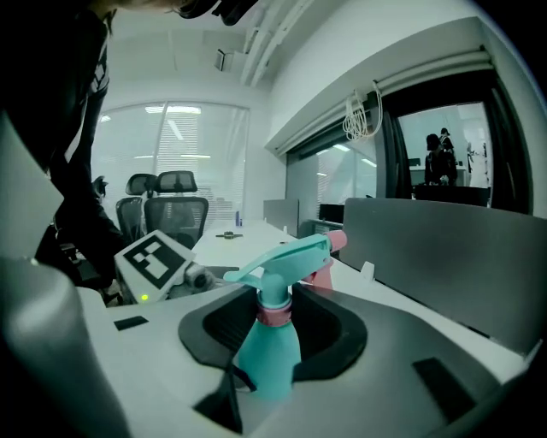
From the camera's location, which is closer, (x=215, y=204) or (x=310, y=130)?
(x=310, y=130)

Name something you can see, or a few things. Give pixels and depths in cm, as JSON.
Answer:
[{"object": "pink collar", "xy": [274, 315], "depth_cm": 8.8}]

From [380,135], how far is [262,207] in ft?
4.988

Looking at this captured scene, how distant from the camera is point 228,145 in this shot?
1.505 meters

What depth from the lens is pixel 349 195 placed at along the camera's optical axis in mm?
1100

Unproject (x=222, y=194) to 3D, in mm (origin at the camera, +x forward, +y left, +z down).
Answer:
(1600, 668, -342)

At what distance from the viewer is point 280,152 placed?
163.2 centimetres

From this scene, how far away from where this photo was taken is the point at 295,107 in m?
0.902

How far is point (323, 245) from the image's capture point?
0.317ft

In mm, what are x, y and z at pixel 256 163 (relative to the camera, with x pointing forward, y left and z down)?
(1668, 233, -778)

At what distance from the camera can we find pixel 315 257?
9.4 cm

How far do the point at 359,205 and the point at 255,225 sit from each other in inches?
38.47

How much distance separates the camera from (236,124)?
1473 mm

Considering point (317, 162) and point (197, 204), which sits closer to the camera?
point (197, 204)

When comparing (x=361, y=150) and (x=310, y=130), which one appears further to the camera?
(x=310, y=130)

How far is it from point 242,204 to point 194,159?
0.857 m

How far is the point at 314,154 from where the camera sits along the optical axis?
1460 millimetres

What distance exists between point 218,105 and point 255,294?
2.172 meters
